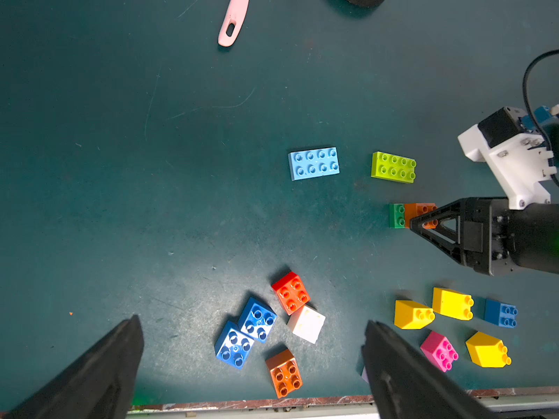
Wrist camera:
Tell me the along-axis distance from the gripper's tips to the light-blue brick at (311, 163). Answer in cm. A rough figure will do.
21

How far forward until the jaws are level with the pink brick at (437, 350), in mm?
135

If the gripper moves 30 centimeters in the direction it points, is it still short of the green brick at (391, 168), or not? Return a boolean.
False

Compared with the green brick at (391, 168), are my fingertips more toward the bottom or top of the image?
Bottom

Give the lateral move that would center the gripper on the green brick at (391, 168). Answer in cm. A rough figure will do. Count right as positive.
18

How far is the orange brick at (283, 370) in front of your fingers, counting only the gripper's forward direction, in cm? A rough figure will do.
9

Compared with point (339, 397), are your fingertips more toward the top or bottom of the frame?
Top

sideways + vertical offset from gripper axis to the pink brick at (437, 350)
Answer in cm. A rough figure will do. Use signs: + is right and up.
[25, -22]

